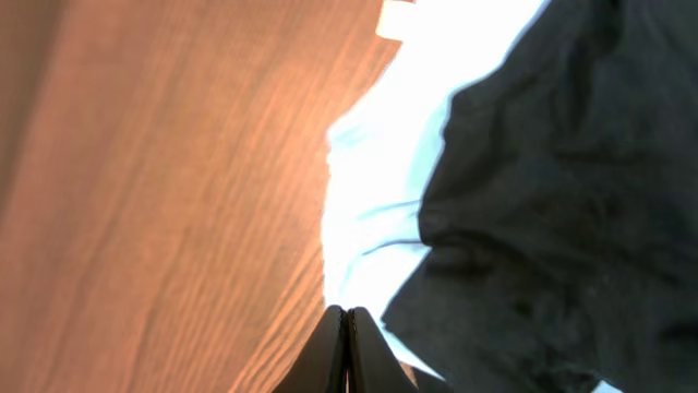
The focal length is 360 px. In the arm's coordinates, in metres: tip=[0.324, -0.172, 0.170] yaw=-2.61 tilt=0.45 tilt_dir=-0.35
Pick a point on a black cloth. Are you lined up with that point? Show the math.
Black cloth: pixel (543, 305)
Where the gripper would land: (417, 221)
Error right in the image ≈ 0.087 m
Error up in the image ≈ -0.053 m
Image right, in the arm's axes = (cos(yaw), sin(yaw)) = (cos(-2.61), sin(-2.61)) = (-0.862, -0.507)
Image up, in the arm's axes = (-sin(yaw), cos(yaw)) = (0.507, -0.862)
Move = error right · image right + error up · image up = 0.087 · (-0.862, -0.507) + (-0.053) · (0.507, -0.862) = (-0.102, 0.002) m
Target = tip + move = (0.324, -0.172) + (-0.102, 0.002) = (0.222, -0.170) m
Length of the move = √((-0.102)² + 0.002²) = 0.102 m
Lined up (within 0.02 m)? 0.102 ≥ 0.02, so no
